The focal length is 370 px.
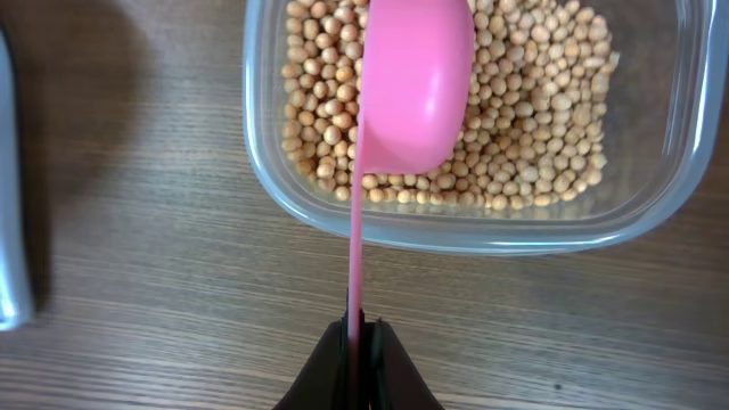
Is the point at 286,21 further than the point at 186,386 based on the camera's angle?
No

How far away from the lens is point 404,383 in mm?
62

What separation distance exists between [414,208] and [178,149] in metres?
0.145

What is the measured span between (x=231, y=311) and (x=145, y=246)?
0.065 meters

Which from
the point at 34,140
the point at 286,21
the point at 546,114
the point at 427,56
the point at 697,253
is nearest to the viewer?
the point at 427,56

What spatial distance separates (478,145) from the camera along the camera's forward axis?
0.163 m

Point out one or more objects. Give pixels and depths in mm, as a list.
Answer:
- pink scoop (412, 84): 111 mm
- tub (262, 171): 133 mm

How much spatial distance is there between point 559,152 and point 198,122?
7.37 inches

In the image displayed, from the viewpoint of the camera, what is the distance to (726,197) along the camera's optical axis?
0.621ft

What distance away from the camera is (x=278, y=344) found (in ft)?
0.715

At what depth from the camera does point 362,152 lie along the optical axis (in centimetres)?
11.7

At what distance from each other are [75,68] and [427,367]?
26.7 cm

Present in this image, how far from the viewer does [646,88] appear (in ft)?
0.467

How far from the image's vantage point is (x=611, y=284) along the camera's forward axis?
0.651 feet

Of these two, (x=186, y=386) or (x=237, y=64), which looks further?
(x=186, y=386)

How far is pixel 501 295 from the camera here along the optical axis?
0.669 feet

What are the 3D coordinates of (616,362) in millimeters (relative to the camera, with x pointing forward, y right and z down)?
(202, 142, 88)

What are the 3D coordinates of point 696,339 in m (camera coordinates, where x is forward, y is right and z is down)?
(0.197, 0.181, 0.073)
